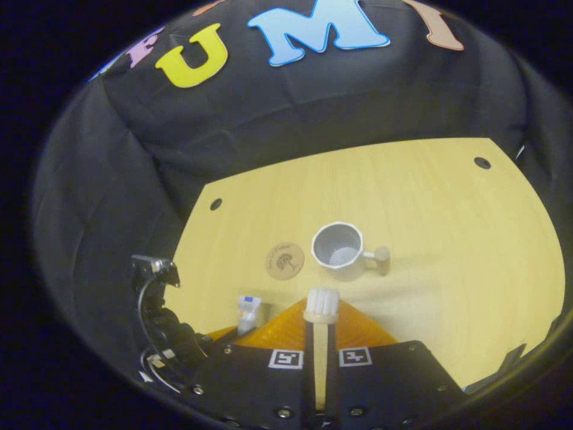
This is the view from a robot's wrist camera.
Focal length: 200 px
Of the spot at pixel (393, 120) and the spot at pixel (338, 198), the one sitting further away is the spot at pixel (393, 120).
Ranking the spot at pixel (255, 167) and the spot at pixel (300, 260) by depth, the farther comes out as the spot at pixel (255, 167).
For the spot at pixel (433, 186) versus the spot at pixel (270, 126), closer to the camera is the spot at pixel (433, 186).
Along the camera's viewing axis, the spot at pixel (462, 289) is 16.4 cm out.
